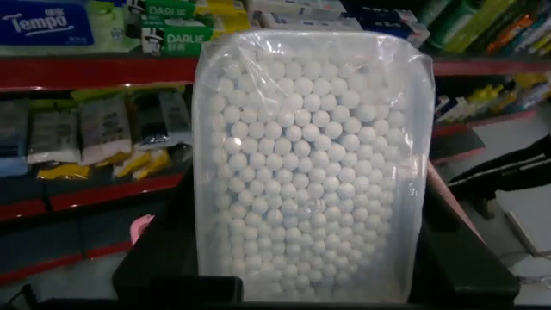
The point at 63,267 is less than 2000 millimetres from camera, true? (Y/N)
Y
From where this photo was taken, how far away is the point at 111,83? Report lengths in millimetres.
404
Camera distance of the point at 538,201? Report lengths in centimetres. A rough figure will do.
206
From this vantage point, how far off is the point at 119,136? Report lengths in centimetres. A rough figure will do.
70
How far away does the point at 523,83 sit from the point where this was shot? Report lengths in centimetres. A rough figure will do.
139
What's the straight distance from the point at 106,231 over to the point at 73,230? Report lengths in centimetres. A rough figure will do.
10
